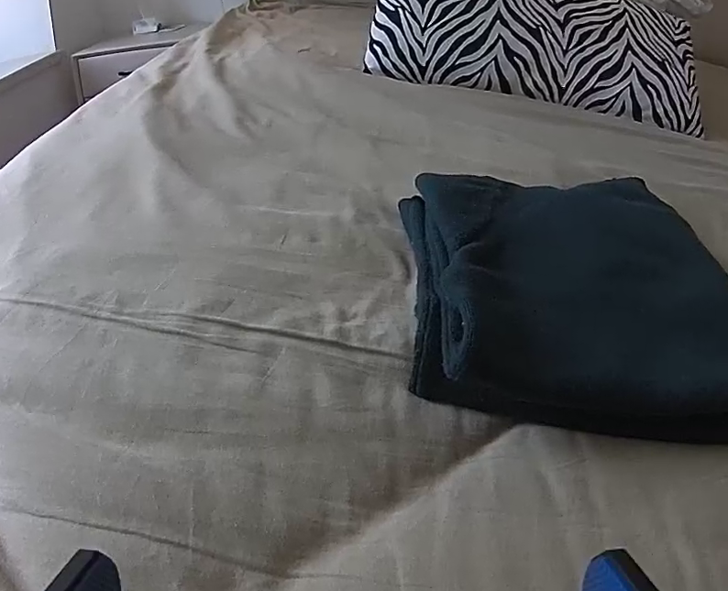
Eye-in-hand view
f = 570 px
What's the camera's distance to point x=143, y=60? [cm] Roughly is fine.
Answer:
171 centimetres
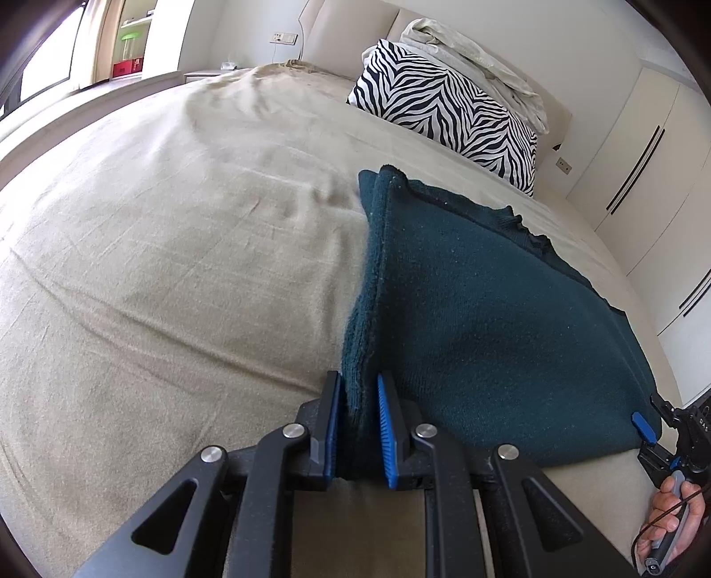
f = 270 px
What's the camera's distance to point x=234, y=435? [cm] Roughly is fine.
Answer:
8 centimetres
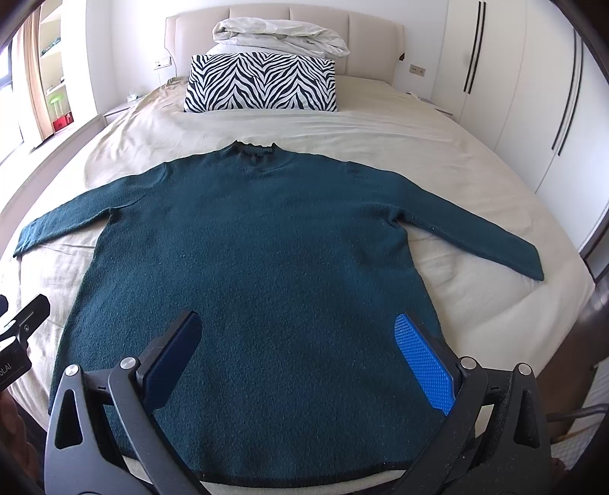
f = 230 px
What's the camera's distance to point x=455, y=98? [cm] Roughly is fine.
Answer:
144 centimetres
